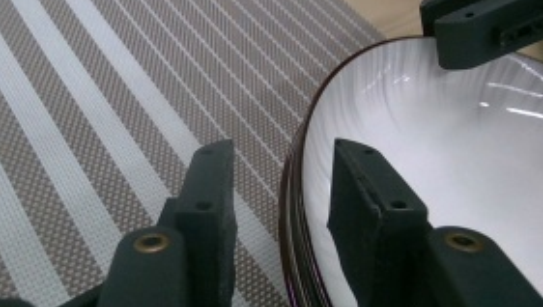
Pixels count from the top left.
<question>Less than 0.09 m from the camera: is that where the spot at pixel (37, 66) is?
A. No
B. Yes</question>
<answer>A.</answer>
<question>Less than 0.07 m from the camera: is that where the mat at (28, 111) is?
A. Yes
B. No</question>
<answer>B.</answer>
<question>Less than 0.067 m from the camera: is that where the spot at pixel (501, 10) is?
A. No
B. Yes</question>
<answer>A.</answer>
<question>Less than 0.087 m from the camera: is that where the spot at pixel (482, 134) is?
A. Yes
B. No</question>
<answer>B.</answer>
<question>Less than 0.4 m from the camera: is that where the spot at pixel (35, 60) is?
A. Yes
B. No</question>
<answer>A.</answer>
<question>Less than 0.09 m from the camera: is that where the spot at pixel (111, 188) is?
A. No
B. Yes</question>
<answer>A.</answer>
